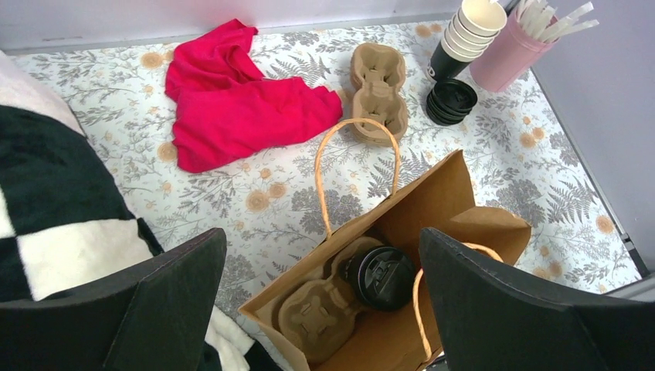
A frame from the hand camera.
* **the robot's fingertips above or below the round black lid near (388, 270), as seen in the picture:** above
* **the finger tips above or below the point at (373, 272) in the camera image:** above
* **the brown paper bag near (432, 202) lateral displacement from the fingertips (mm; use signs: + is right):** 123
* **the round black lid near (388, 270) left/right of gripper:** right
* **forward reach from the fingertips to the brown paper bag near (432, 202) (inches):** 6.1
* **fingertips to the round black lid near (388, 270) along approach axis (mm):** 128
